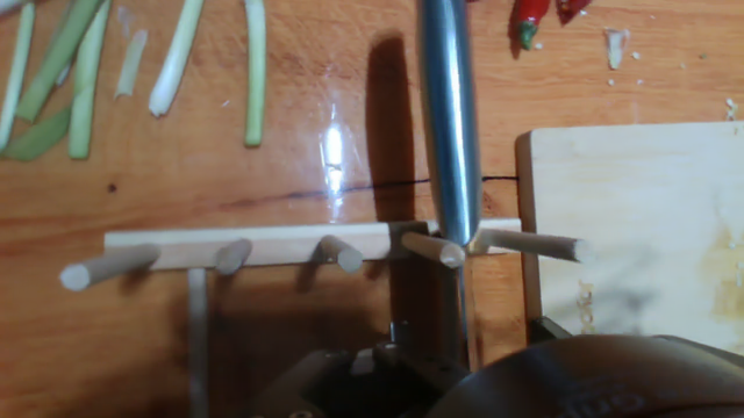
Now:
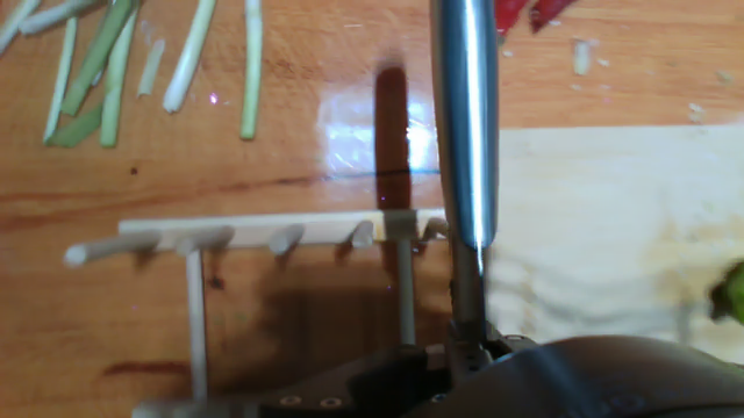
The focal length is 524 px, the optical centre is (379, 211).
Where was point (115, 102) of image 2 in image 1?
[87, 105]
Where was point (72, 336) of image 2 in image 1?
[35, 399]
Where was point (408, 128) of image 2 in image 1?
hidden
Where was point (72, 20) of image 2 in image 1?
[29, 6]
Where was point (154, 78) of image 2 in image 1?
[135, 75]
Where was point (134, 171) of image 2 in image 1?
[112, 188]
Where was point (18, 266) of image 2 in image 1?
out of view
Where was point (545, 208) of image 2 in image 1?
[593, 213]
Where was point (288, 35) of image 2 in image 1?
[296, 25]
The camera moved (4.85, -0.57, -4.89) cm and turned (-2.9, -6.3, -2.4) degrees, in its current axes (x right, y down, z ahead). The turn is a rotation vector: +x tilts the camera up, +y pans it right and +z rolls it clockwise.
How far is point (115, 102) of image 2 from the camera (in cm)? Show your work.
Same point in image 1: (87, 105)
Lens distortion: small
With the camera's turn undone = (87, 105) rotated by (2.9, 6.3, 2.4) degrees = (160, 73)
Shift in x = 160 - 115 = 45 px
Pixels from centre = 160 - 379 = -219 px
Depth = (focal length × move right - pixels from centre × move ahead) / shift = (524 × 4.85 - (-219) × (-4.89)) / 45 = (2541.4 - 1070.91) / 45 = 1470.49 / 45 = 32.7 cm
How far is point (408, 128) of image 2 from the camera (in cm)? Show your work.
Same point in image 1: hidden, so can't triangulate
Depth ≈ 34.1 cm
